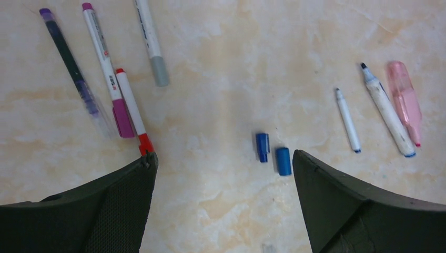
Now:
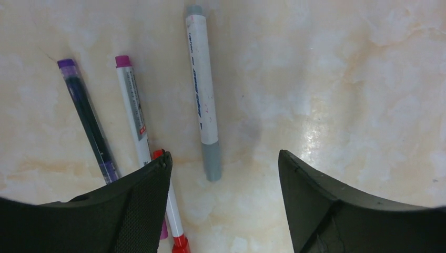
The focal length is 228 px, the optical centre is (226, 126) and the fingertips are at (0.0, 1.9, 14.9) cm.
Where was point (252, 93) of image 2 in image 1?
[180, 24]
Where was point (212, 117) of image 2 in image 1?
[154, 37]
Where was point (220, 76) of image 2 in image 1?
[157, 14]
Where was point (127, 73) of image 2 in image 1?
[90, 13]
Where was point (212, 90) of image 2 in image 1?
[152, 21]
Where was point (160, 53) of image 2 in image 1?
[113, 2]
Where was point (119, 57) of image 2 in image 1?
[84, 4]
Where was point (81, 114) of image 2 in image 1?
[58, 48]
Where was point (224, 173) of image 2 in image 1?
[171, 82]
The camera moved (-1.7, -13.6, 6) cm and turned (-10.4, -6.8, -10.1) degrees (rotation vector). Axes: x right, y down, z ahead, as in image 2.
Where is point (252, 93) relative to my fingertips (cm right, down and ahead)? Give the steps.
Match in image 1: (180, 24)
Lens distortion: small
Without the rotation = (180, 24) rotated by (10.4, 6.8, 10.1) degrees = (228, -34)
Parallax in y = -34 - 93 = -127 px
Pixels from centre = -34 - 126 = -160 px
Depth = (focal length * move down - pixels from centre * move ahead) / parallax = (228 * (-13.6) - (-160) * 6) / (-127) = (-3100.8 - (-960)) / (-127) = -2140.8 / (-127) = 16.9 cm
Right of the camera = (x - centre x) * depth / focal length = (252 - 226) * 16.9 / 228 = 1.9 cm
Down from the camera = (y - centre y) * depth / focal length = (93 - 126) * 16.9 / 228 = -2.4 cm
Offset = (right, down, depth) - fingertips = (1.9, -2.4, 16.9) - (0.0, 1.9, 14.9) = (1.9, -4.3, 2.0) cm
Would closing now pinch that exact spot? no
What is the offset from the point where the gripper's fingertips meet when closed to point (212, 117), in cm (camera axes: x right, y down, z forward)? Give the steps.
Match in image 1: (154, 37)
Lens distortion: small
Without the rotation = (154, 37) rotated by (10.4, 6.8, 10.1) degrees = (199, -22)
Parallax in y = -22 - 117 = -139 px
Pixels from centre = -22 - 126 = -148 px
Depth = (focal length * move down - pixels from centre * move ahead) / parallax = (228 * (-13.6) - (-148) * 6) / (-139) = (-3100.8 - (-888)) / (-139) = -2212.8 / (-139) = 15.9 cm
Right of the camera = (x - centre x) * depth / focal length = (212 - 226) * 15.9 / 228 = -1.0 cm
Down from the camera = (y - centre y) * depth / focal length = (117 - 126) * 15.9 / 228 = -0.6 cm
Offset = (right, down, depth) - fingertips = (-1.0, -0.6, 15.9) - (0.0, 1.9, 14.9) = (-1.0, -2.5, 1.0) cm
Would closing now pinch that exact spot? no
